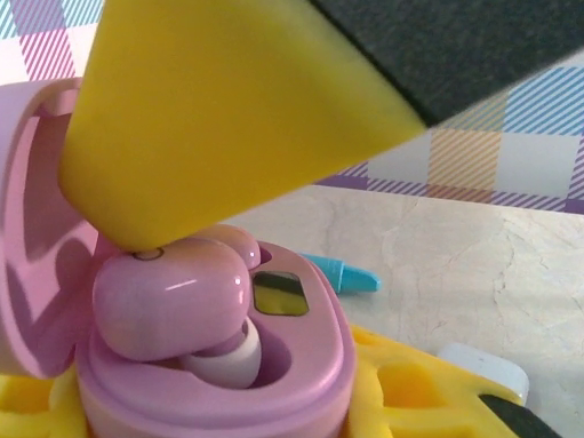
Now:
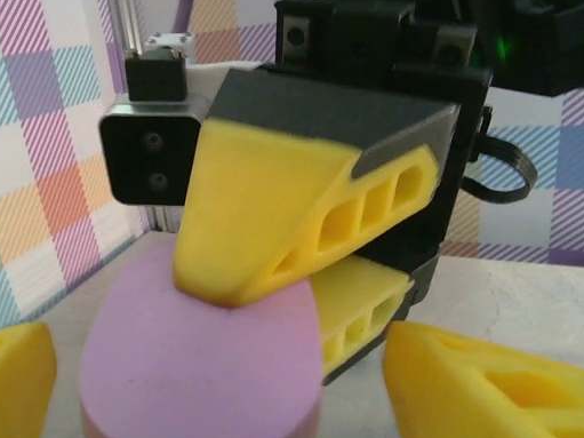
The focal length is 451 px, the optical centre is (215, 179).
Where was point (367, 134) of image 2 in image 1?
moved
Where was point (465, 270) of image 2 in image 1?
[479, 215]
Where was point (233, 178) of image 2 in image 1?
moved
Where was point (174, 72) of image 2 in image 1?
moved
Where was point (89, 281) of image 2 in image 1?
hidden
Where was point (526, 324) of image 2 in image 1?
[541, 268]
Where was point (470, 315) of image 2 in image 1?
[483, 257]
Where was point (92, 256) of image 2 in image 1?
hidden
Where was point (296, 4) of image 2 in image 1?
moved
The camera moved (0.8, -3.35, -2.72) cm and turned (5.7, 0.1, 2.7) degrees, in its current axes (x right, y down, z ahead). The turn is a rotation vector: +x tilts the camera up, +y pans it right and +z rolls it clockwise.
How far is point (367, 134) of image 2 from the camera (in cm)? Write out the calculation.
In image 1: it moved, so can't triangulate
Depth by eye ≈ 8.7 cm
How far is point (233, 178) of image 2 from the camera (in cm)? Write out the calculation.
In image 1: it moved, so can't triangulate
Depth by eye ≈ 8.7 cm
